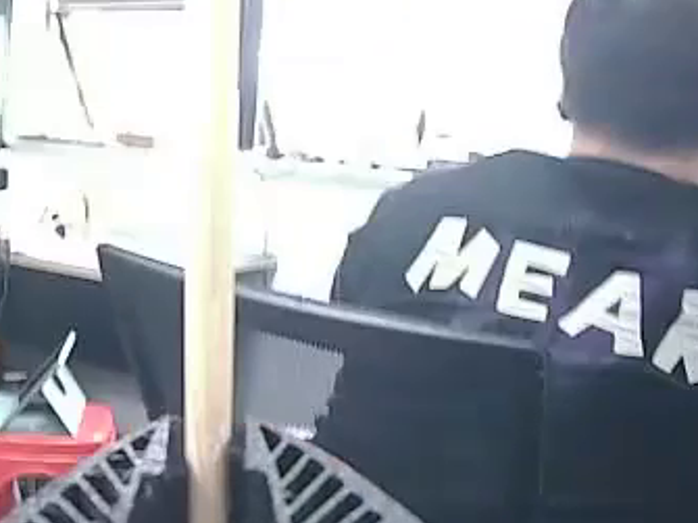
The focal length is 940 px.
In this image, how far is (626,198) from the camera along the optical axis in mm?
880

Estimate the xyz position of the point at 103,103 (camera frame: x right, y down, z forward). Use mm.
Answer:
(-658, -425, 2496)

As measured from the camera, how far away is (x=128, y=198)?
2.435 meters

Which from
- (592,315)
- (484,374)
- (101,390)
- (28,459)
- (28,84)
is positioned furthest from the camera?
(28,84)

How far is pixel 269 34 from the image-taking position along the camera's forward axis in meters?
2.253

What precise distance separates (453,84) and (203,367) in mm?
2025

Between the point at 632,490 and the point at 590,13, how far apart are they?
43.6cm

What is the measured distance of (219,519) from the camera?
0.129m

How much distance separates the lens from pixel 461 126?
209.7 cm

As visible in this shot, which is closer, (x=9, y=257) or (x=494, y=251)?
(x=494, y=251)

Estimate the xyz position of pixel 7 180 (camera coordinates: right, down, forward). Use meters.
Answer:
(-0.901, -0.215, 2.436)

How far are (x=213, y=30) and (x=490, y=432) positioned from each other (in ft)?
1.886

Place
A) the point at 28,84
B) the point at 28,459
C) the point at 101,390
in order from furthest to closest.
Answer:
1. the point at 28,84
2. the point at 101,390
3. the point at 28,459

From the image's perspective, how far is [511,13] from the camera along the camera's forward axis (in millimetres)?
2015

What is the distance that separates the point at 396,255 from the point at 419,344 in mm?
277

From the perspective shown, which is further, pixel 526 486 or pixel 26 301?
pixel 26 301

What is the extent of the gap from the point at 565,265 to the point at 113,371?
4.605 ft

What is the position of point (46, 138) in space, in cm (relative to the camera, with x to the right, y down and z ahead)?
(-83.5, -34.1, 256.3)

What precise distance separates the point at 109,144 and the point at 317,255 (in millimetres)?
667

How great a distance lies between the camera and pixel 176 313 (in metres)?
0.782

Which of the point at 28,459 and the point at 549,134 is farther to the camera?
the point at 549,134

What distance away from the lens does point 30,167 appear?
99.36 inches

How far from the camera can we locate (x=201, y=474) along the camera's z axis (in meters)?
0.128
